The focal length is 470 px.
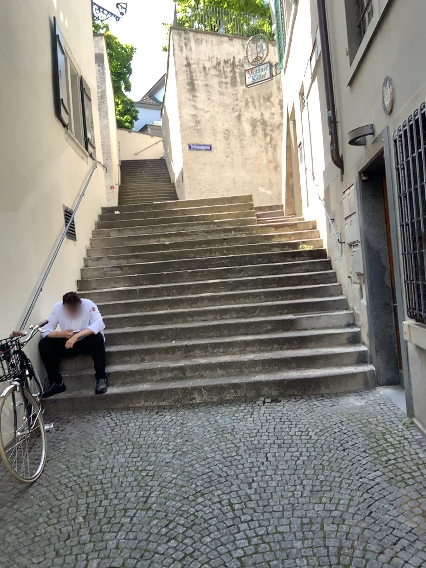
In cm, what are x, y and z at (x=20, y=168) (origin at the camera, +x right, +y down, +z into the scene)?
(-195, -115, 477)

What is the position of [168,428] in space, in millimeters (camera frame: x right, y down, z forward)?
(-390, 1258, 4082)

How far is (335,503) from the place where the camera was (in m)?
2.72

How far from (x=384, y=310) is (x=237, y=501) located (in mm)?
2628

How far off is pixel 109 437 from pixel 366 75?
12.3 ft

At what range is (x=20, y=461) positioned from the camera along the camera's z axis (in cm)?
353

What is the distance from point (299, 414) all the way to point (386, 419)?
711mm

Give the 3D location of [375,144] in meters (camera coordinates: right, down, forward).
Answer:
(1.32, -1.13, 3.89)

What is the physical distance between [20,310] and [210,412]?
2120 millimetres

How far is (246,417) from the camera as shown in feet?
13.8

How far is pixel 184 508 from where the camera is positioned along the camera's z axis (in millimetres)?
2834

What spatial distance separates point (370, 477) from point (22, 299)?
3.54m

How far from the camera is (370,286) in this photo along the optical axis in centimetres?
483

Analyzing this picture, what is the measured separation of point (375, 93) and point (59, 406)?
4052mm

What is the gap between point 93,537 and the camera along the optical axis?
263 centimetres

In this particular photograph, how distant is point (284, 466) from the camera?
3234 millimetres

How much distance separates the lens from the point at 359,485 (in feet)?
9.44

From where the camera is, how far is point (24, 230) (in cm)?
480
